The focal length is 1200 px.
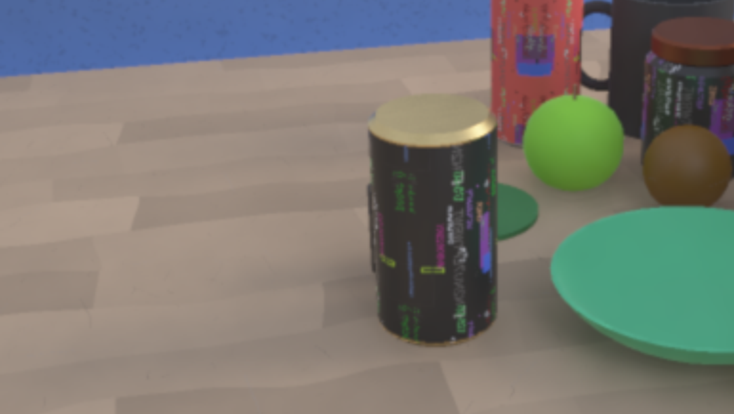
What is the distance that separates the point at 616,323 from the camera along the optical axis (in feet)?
2.102

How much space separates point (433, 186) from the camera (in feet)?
1.950

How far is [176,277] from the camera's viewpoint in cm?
72.6

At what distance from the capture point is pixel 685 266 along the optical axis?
2.269ft

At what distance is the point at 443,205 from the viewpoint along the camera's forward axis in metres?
0.599

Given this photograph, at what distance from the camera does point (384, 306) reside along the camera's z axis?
2.111ft

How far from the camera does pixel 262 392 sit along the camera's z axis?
0.610 metres

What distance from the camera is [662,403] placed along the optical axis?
0.580 metres

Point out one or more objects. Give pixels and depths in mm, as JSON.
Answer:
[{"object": "ball", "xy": [687, 166], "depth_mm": 736}, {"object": "can", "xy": [435, 218], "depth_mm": 602}, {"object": "jar", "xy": [700, 82], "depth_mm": 767}]
